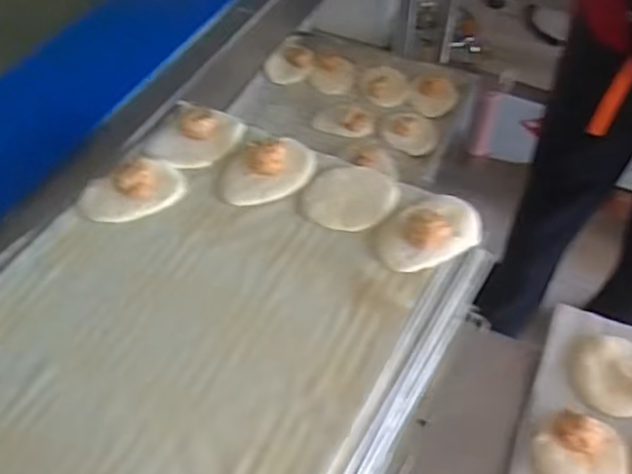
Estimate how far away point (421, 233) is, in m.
0.677
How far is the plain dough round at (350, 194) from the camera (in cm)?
73.6
